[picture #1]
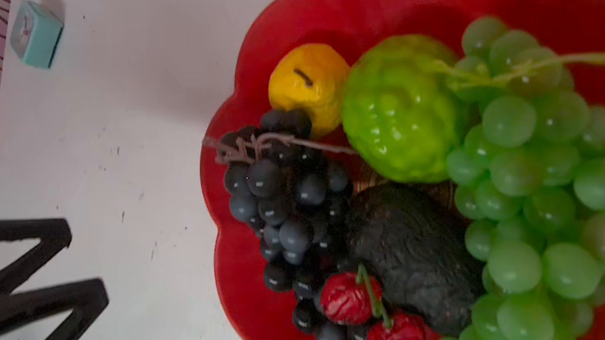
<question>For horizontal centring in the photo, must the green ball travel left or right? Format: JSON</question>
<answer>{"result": "left"}</answer>
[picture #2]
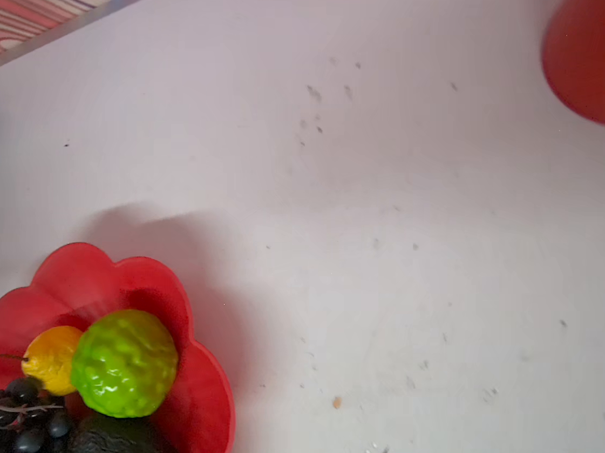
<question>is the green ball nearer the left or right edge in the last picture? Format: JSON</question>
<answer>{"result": "left"}</answer>
